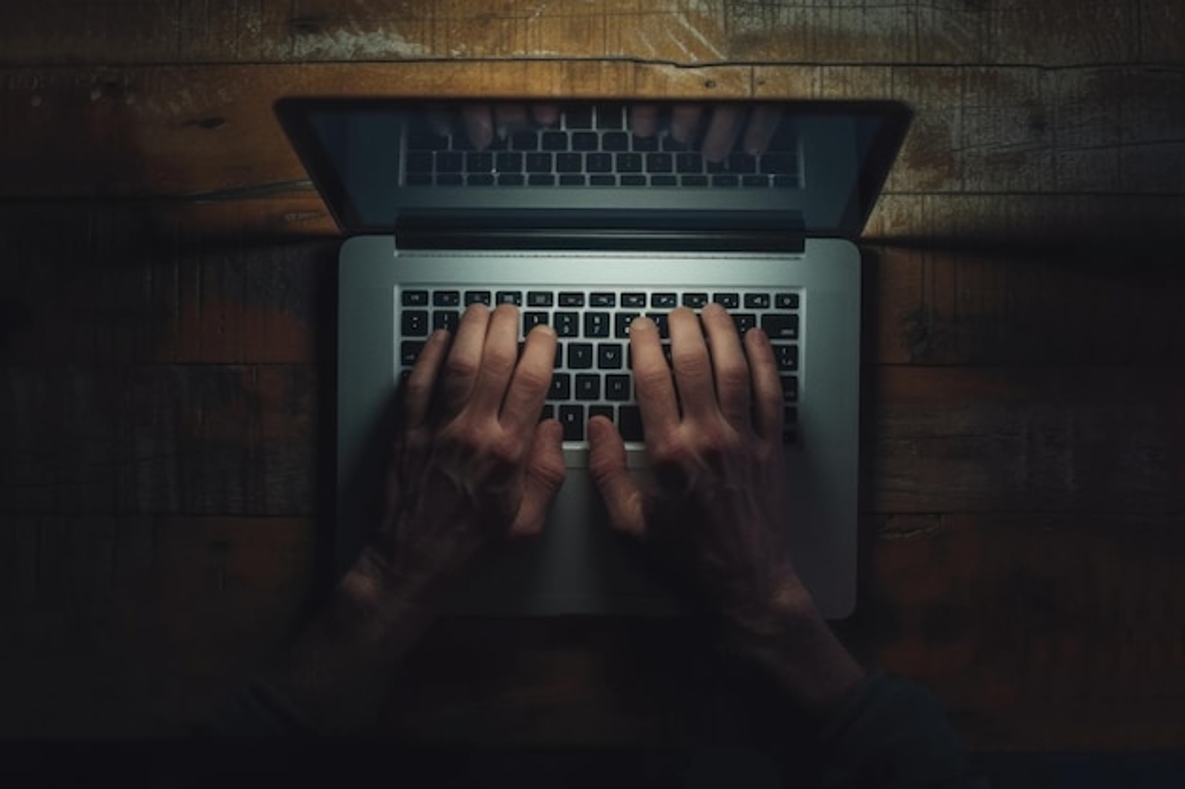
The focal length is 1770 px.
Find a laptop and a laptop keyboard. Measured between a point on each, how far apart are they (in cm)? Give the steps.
Laptop: pixel (589, 286), depth ≈ 119.3 cm
Laptop keyboard: pixel (606, 339), depth ≈ 119.6 cm
Offset across the image ≈ 3.8 cm
Depth offset = 119.6 − 119.3 = 0.3 cm
Straight-line distance = √(offset across the image² + depth offset²) = √(3.8² + 0.3²) = 3.8 cm
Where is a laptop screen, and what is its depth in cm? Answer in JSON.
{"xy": [595, 161], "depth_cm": 115.4}
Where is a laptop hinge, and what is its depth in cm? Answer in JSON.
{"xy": [606, 239], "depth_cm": 119.2}
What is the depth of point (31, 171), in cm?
124.1
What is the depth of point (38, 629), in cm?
124.0
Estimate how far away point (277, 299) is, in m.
1.229
